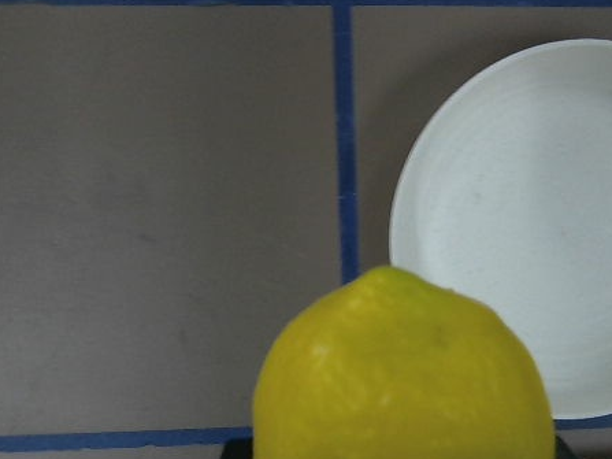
> What distance is pixel <538, 330> from the camera at (m)? Leave out the unit.
0.355
> How far back from the lens is pixel <99, 415> (m)? Leave out the unit.
0.364
> Tell me the distance from the viewpoint to pixel <132, 210>. Give it in m. Leave out the unit.
0.345
> Can you tell how far pixel <155, 261> is from the camera (m)? Leave out the unit.
0.350
> If I'm looking through this camera, how far away is pixel <544, 304> (m)? Leave out the unit.
0.353
> Measure how far pixel <544, 304> and pixel <99, 415> are from each other. Give it in m. Leave out the unit.
0.260
